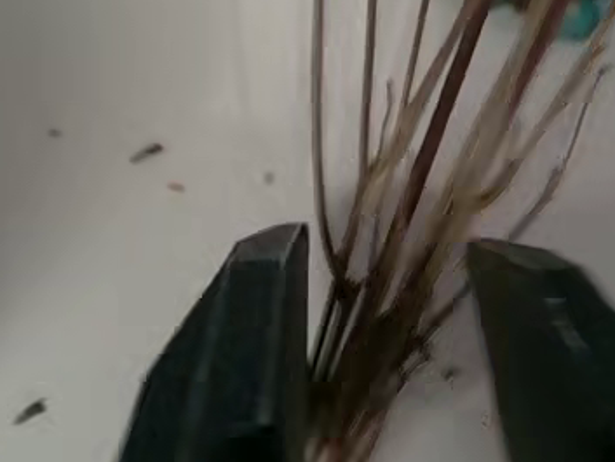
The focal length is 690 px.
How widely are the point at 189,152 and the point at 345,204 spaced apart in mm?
32

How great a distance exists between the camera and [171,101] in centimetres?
13.0

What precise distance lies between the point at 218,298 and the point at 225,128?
0.057 metres

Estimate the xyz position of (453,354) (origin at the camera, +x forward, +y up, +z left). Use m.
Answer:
(0.106, -0.019, -0.022)

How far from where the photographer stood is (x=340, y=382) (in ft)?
0.341

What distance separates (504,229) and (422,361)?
2.4cm

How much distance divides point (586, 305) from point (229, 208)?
0.219 ft

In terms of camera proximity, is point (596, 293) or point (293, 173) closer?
point (596, 293)

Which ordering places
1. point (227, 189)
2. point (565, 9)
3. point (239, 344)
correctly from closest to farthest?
point (239, 344)
point (565, 9)
point (227, 189)

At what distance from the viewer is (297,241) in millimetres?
88

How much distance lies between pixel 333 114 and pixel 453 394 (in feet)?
0.165

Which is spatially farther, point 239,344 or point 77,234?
point 77,234

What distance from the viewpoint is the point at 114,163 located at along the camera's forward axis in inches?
5.19

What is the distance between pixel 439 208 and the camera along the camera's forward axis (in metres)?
0.109

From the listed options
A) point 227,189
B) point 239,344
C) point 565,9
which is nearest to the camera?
point 239,344

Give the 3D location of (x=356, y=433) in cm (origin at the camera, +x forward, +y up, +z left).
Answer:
(10.7, -3.1, -0.8)

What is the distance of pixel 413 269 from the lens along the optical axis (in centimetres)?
10.6

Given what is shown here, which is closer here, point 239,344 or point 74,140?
point 239,344

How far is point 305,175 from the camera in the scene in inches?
4.71

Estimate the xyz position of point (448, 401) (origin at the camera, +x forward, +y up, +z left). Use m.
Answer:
(0.106, -0.026, -0.022)

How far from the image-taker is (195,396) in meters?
0.067

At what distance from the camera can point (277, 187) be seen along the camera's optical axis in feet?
0.399

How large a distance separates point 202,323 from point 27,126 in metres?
0.083
